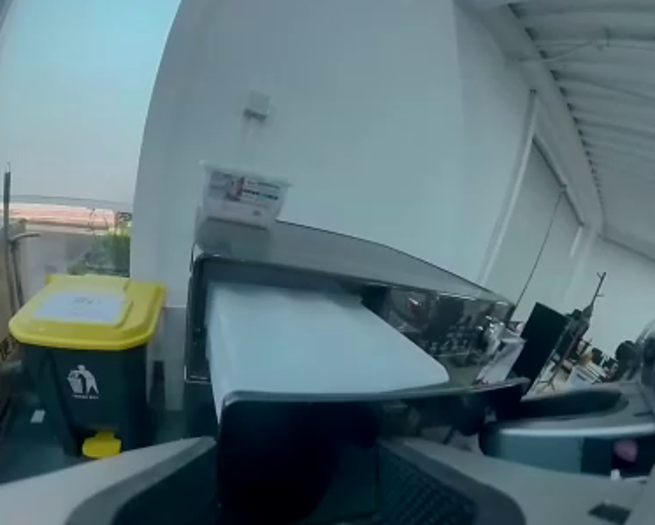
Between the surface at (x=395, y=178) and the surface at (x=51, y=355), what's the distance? 147.0 centimetres
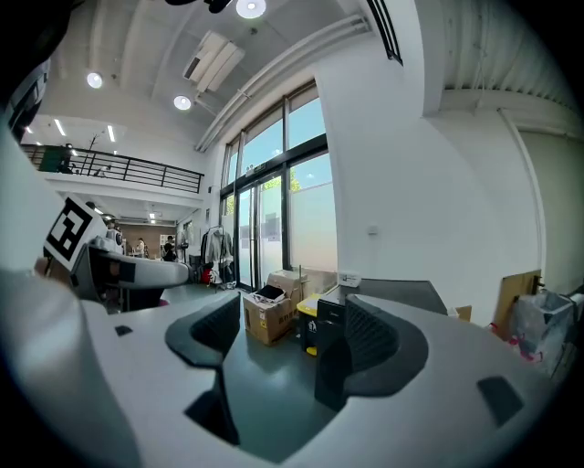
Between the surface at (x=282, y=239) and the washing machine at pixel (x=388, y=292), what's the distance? 177.2 centimetres
